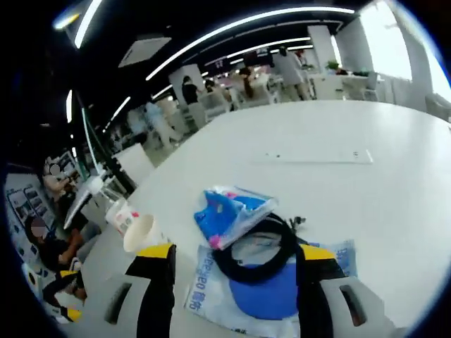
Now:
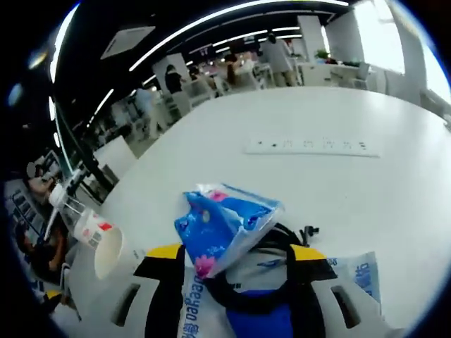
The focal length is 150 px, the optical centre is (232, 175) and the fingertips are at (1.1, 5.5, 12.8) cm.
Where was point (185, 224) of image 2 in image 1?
[203, 215]
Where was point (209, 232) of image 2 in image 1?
[222, 219]
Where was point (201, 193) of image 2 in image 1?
[217, 192]
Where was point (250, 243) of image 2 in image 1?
[250, 224]
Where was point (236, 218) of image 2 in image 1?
[241, 205]
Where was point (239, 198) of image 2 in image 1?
[246, 196]
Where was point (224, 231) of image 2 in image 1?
[233, 217]
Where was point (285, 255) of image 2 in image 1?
[278, 238]
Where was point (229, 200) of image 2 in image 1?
[238, 197]
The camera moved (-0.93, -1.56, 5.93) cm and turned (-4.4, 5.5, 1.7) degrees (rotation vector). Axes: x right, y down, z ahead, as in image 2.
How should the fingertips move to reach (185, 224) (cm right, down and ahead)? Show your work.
Match in image 1: (203, 215)
Lens distortion: too large to triangulate
Depth ≈ 19.5 cm
Right of the camera ≈ -6.6 cm
Down from the camera ≈ 6.8 cm
From the fingertips = (right, down, depth) − fingertips = (-6.6, 6.8, 19.5) − (1.1, 5.5, 12.8) = (-7.7, 1.3, 6.7) cm
Between the fingers? no
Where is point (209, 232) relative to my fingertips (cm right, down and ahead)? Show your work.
Match in image 1: (222, 219)
Lens distortion: too large to triangulate
Depth ≈ 15.6 cm
Right of the camera ≈ -2.6 cm
Down from the camera ≈ 6.3 cm
From the fingertips = (right, down, depth) − fingertips = (-2.6, 6.3, 15.6) − (1.1, 5.5, 12.8) = (-3.7, 0.8, 2.8) cm
Between the fingers? no
